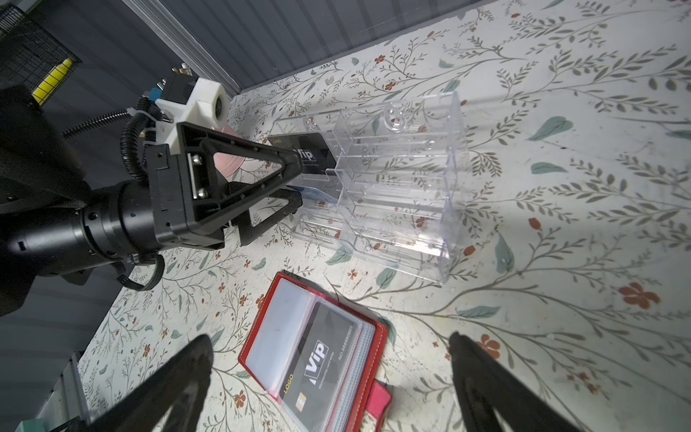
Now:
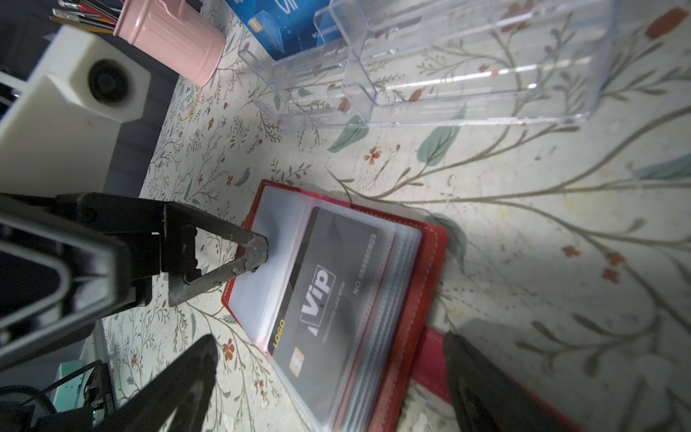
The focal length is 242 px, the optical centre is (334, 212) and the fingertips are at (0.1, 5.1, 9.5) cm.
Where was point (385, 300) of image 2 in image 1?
[355, 364]
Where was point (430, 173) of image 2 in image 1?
[381, 292]
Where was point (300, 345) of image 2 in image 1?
[303, 391]
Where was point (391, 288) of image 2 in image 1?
[358, 357]
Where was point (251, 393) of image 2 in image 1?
[258, 431]
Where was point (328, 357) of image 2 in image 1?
[322, 397]
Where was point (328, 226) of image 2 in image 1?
[325, 316]
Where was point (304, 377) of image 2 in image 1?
[305, 410]
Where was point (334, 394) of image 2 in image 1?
[324, 419]
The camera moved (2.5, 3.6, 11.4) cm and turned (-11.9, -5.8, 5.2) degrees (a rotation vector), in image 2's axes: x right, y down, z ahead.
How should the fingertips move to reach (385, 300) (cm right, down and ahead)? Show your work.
Same point in image 1: (355, 364)
Lens distortion: small
Corrected for the turn = (355, 364) rotated by (11.9, 5.8, -5.2) degrees = (387, 300)
Disparity in x = 387 - 385 = 2 px, too small to triangulate
Estimated depth ≈ 10.3 cm
Right of the camera ≈ 2.1 cm
Down from the camera ≈ 3.5 cm
Offset = (right, down, depth) - fingertips = (2.1, 3.5, 10.3) - (0.1, 5.1, 9.5) = (2.0, -1.6, 0.8) cm
Between the fingers? maybe
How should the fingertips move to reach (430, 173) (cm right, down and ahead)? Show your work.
Same point in image 1: (381, 292)
Lens distortion: small, but non-square pixels can throw off triangulation
Estimated depth ≈ 12.0 cm
Right of the camera = (x - centre x) * depth / focal length = (430 - 334) * 12.0 / 242 = 4.8 cm
Down from the camera = (y - centre y) * depth / focal length = (173 - 212) * 12.0 / 242 = -1.9 cm
Offset = (right, down, depth) - fingertips = (4.8, -1.9, 12.0) - (0.1, 5.1, 9.5) = (4.7, -7.0, 2.5) cm
Between the fingers? no
